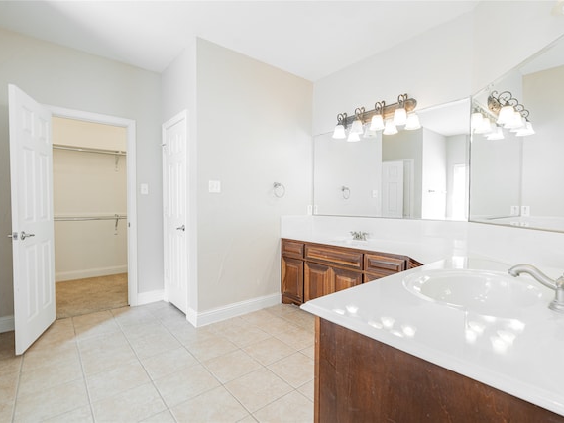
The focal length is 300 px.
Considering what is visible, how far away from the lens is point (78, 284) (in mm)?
3987

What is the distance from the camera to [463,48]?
222cm

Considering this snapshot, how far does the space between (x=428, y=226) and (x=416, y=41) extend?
1.58 meters

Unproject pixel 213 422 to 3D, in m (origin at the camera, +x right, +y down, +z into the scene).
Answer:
(-0.34, 1.06, 1.51)

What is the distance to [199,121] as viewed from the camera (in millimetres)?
2650

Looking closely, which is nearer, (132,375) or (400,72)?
(132,375)

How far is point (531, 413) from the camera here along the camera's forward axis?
1.74ft

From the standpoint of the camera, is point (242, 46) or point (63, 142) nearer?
point (242, 46)

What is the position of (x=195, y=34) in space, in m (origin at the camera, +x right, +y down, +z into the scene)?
(-0.74, -1.52, 2.57)

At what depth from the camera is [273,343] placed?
2363 millimetres

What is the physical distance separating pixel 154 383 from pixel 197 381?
26 cm

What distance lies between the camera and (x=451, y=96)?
231 cm

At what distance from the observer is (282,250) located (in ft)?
10.7

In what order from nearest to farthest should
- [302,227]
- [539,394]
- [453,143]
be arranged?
[539,394] → [453,143] → [302,227]

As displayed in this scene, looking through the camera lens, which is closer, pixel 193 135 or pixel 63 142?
pixel 193 135

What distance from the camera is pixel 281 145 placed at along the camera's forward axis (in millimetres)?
3243

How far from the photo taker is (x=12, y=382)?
6.09 ft

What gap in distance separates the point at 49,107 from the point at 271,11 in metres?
2.16

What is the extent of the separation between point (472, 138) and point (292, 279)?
2047mm

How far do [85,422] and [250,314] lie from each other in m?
1.60

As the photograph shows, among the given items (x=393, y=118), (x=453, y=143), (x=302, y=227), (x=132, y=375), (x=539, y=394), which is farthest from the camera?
(x=302, y=227)

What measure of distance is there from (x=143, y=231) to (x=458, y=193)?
9.99 feet

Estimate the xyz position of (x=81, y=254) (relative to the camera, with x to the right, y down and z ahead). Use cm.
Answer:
(-283, 60, 429)
